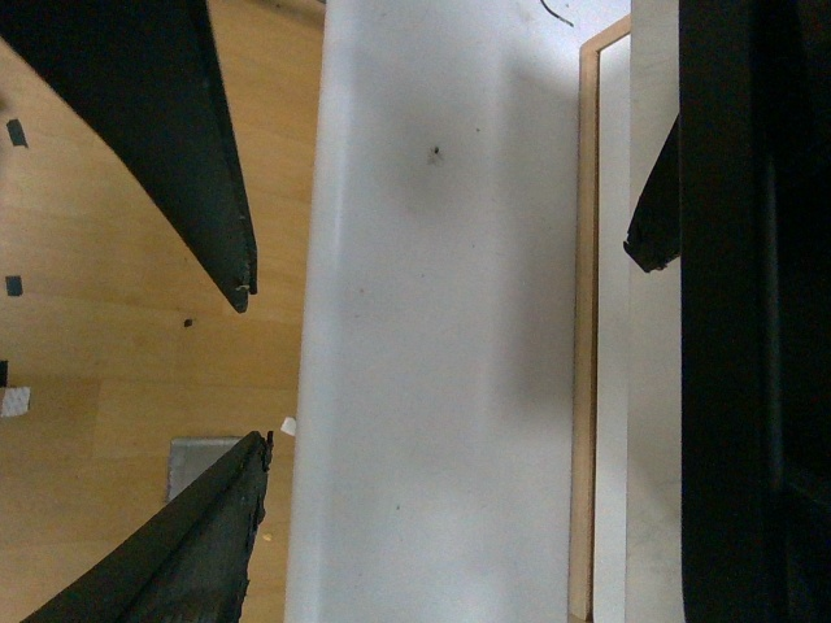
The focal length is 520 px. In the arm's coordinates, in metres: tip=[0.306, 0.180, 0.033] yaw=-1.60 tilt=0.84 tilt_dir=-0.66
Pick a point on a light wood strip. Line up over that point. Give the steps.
Light wood strip: pixel (584, 326)
Spot straight below the gripper: (113, 381)
Error right in the image ≈ 0.184 m
Error up in the image ≈ 0.043 m
Image right, in the arm's axes = (cos(yaw), sin(yaw)) = (cos(-1.60), sin(-1.60)) = (-0.029, -1.000)
Image up, in the arm's axes = (-sin(yaw), cos(yaw)) = (1.000, -0.029)
Move = error right · image right + error up · image up = 0.184 · (-0.029, -1.000) + 0.043 · (1.000, -0.029) = (0.038, -0.185) m
Goal = tip + move = (0.306, 0.180) + (0.038, -0.185) = (0.344, -0.005) m
Length of the move = √(0.038² + (-0.185)²) = 0.189 m
Lined up before the move (within 0.02 m)? 0.189 ≥ 0.02, so no
